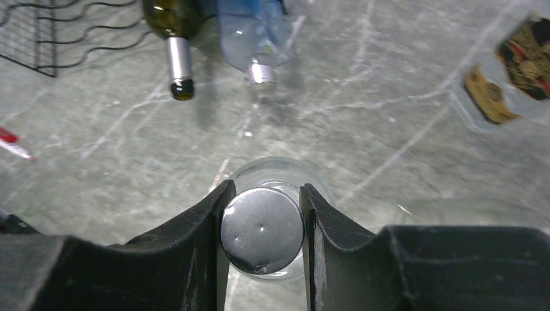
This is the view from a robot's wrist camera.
Estimate how far from the lens the silver cap at [263, 229] is. (Unit: millimetres) Number only.
108
Now find how far the spot at pixel [440, 172] is from the silver cap at [263, 229]. (Unit: millimetres) Number only.
285
Could you check which is nearer to the camera, the spot at pixel [423, 122] or the spot at pixel [79, 89]?
spot at pixel [423, 122]
Would you say the spot at pixel [343, 15] lies more than 170 millimeters from where the camera is? Write 1 for yes and 0 for no.
1
Looking at this photo, what's the depth of the spot at pixel [181, 166], in millimetres? Number only.
372
distance camera the spot at pixel [384, 101]
(Unit: millimetres) Number only.
342
So how far away from us is the spot at pixel [440, 172] in this picture, in millimetres? Number only.
320
